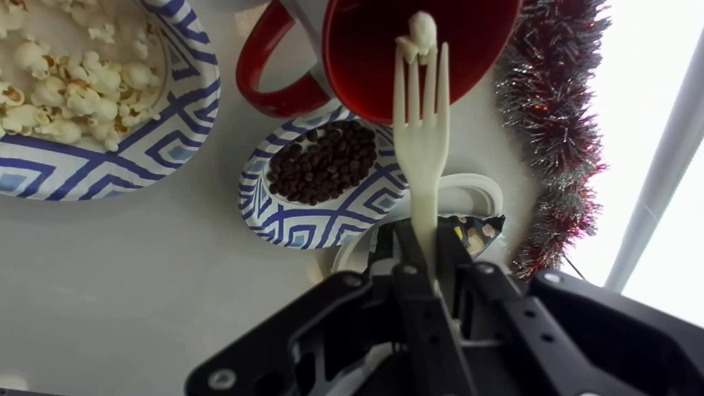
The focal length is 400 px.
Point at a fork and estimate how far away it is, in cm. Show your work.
Position in the image: (423, 148)
Edge pixels: (398, 160), (445, 161)
Apparent size = sqrt((445 - 398)**2 + (161 - 160)**2) = 47 px
Real size ~ 2.0 cm
Distance = focal length * real size / apparent size = 400 * 2.0 / 47 = 17.0 cm
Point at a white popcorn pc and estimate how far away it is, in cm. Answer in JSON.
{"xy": [423, 34], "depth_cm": 15.8}
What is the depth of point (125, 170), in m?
0.25
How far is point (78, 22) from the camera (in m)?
0.20
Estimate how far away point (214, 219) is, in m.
0.35
